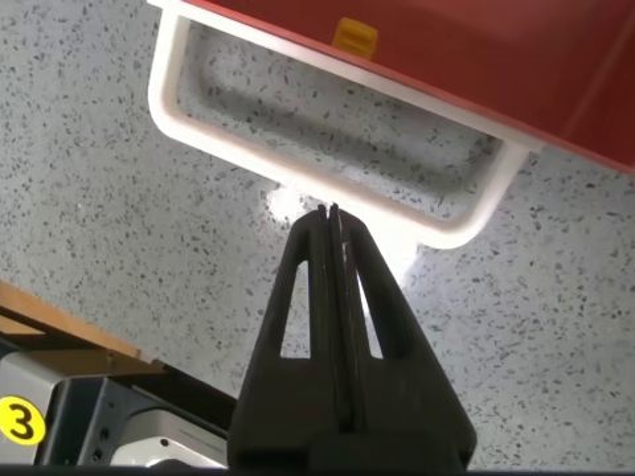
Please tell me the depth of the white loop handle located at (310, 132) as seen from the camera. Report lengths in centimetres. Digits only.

21

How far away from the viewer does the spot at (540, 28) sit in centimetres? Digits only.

18

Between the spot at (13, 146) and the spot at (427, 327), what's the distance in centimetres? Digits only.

26

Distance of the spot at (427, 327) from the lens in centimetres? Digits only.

23

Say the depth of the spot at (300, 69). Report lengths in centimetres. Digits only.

20

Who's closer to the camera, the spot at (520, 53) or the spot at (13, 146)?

spot at (520, 53)

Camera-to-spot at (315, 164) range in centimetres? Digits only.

22

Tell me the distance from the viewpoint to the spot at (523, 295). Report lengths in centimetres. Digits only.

22

